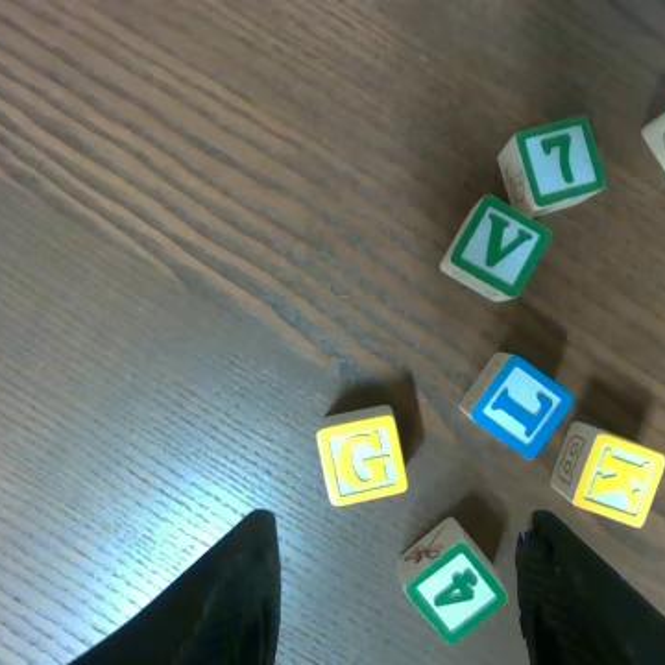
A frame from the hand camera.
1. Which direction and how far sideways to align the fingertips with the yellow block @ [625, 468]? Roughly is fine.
Roughly 4 inches to the right for the yellow block @ [625, 468].
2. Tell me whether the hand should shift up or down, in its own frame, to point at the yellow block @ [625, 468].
In the gripper's own frame, the vertical direction toward the yellow block @ [625, 468] is down.
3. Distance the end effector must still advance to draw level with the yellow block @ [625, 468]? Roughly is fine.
Roughly 4 inches ahead of the tips.
